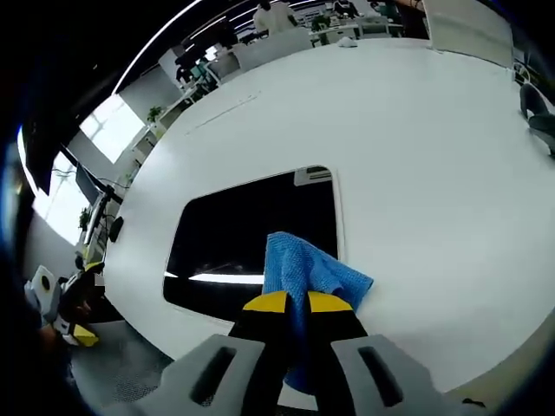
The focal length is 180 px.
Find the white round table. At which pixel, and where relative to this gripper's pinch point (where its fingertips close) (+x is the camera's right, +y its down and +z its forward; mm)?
(416, 147), offset (136, -127, 32)

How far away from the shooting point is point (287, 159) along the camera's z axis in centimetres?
22.6

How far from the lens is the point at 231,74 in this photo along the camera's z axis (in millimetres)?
1623

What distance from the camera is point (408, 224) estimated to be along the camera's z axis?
0.128 meters

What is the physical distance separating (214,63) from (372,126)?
90.37 inches

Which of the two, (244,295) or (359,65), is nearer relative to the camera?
(244,295)

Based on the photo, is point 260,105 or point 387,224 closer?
point 387,224

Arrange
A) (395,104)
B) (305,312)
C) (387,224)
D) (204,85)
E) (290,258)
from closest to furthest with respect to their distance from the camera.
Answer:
(305,312)
(290,258)
(387,224)
(395,104)
(204,85)

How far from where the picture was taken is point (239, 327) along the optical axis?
0.066 meters

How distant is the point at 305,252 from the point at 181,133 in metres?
0.710

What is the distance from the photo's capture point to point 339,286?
0.105 m

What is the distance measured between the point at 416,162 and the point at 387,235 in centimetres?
9.1

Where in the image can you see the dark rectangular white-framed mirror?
[251, 234]

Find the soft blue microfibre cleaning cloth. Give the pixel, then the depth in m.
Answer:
(305, 270), 0.110 m

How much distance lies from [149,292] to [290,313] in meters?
0.262

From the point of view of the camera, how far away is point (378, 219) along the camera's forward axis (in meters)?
0.142

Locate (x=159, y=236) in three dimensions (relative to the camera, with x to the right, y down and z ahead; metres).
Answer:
(-0.231, 0.046, 0.267)

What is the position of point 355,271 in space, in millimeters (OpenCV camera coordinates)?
(45, 41, 111)

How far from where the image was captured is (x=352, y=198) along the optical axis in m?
0.162

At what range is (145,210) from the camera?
36.4cm
